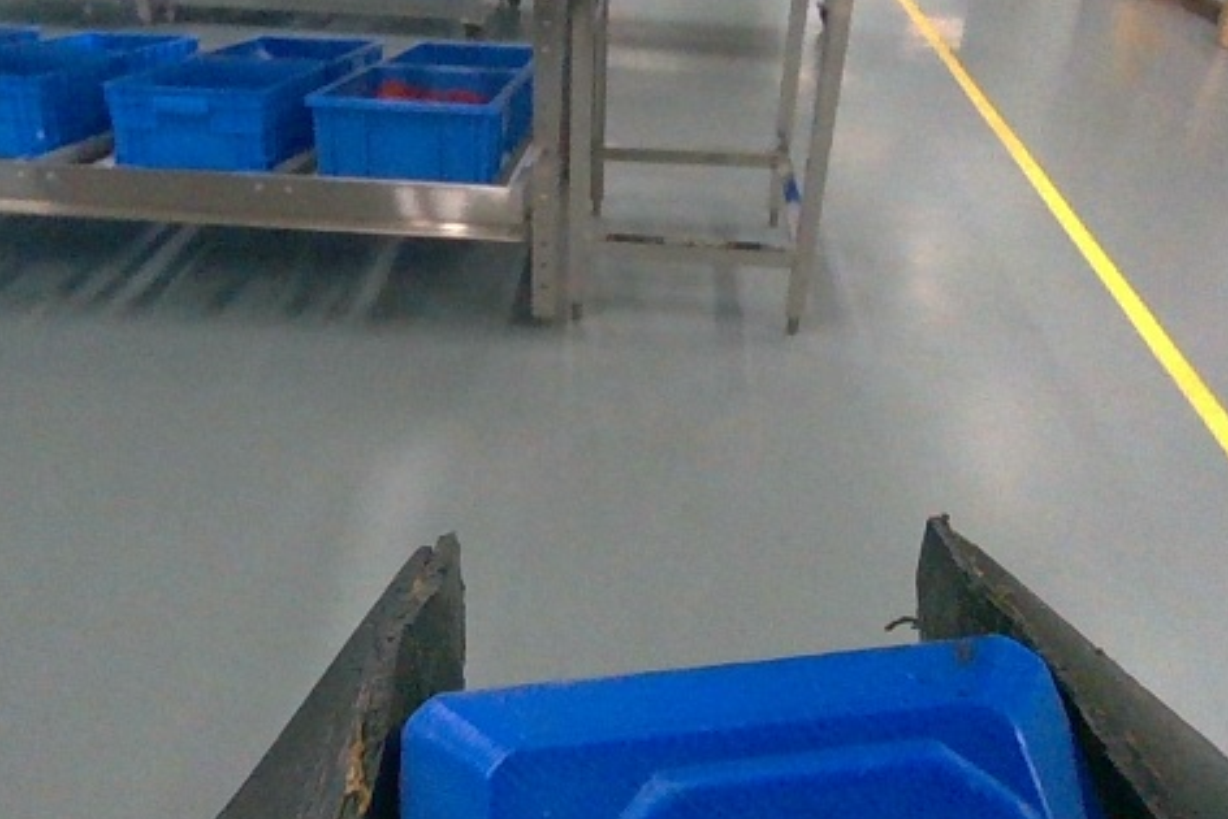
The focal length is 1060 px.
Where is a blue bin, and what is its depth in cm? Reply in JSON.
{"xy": [420, 141], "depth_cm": 193.9}
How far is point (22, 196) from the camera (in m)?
2.020
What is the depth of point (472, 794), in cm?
6.4
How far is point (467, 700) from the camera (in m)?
0.070
